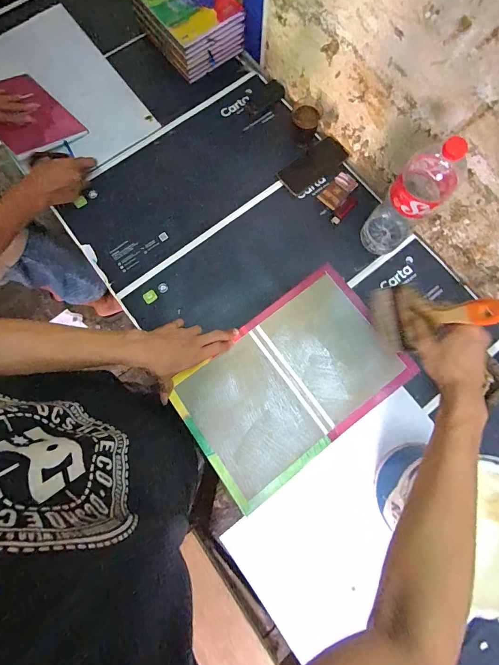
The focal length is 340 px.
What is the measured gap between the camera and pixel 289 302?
24.03 inches

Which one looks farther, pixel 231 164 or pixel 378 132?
pixel 231 164

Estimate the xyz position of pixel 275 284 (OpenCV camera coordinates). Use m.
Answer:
(0.059, -0.113, 0.773)

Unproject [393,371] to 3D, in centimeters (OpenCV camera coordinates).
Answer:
(23.9, 6.0, 58.0)

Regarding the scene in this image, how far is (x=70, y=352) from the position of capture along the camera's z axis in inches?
17.18

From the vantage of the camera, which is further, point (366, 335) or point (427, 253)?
point (427, 253)

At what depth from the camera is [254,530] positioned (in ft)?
2.364

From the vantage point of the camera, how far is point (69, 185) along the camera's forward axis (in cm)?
67.8

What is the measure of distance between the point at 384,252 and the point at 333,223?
0.431 feet

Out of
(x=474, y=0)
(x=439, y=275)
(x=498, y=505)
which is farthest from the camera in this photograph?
(x=439, y=275)

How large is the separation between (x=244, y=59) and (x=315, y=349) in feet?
2.682

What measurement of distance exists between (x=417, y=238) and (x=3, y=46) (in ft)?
3.968

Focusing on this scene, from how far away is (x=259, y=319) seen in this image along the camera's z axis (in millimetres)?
608

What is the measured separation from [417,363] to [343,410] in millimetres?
141

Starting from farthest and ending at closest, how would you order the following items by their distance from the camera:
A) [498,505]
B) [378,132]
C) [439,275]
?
[439,275], [378,132], [498,505]

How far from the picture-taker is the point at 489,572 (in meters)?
0.519

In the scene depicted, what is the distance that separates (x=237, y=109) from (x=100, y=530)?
912 mm

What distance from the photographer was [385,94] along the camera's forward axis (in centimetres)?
60.8

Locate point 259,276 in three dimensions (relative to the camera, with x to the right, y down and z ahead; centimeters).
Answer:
(2.4, -13.2, 77.5)

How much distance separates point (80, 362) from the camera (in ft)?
1.476

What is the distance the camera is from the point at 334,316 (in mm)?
604

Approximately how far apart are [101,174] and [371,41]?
2.081 ft

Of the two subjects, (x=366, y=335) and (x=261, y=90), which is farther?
(x=261, y=90)
